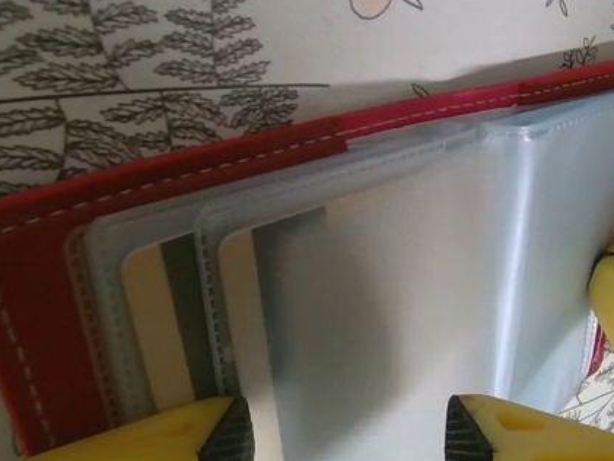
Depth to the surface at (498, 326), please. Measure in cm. About 13.2 cm.
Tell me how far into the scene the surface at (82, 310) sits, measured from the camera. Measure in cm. Roughly 7.8 cm.
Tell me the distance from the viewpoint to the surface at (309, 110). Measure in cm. The camera is 9.2 cm from the surface at (309, 110).
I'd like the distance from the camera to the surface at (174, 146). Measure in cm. 8.2 cm or so.
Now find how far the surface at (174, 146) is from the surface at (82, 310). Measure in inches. About 1.0 in, straight-line.
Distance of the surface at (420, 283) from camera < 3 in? no
